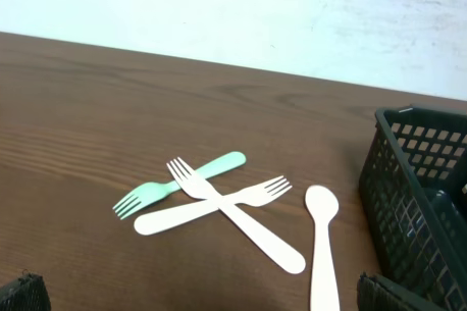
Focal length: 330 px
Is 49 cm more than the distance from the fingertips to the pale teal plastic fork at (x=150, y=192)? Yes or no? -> Yes
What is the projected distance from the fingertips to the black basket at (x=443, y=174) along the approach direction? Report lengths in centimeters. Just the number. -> 25.0
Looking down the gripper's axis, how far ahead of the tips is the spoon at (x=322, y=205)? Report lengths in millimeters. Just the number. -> 217
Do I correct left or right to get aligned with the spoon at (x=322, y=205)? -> right
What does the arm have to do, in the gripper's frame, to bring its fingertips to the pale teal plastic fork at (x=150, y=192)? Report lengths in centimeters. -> 4.6 left; 8.3 down; 21.0 forward
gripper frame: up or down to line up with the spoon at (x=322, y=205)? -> down
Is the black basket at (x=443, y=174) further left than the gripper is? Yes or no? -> No
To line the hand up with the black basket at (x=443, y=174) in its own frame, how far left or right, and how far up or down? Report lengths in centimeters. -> 26.5 right; 8.4 down
